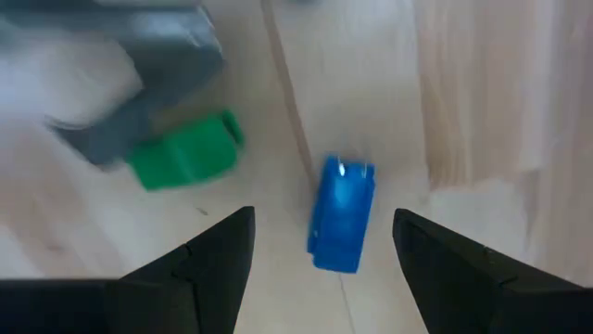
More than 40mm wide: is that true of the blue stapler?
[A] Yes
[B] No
[B]
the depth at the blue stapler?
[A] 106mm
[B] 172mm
[A]
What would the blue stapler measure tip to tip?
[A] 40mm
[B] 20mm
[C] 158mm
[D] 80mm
[A]
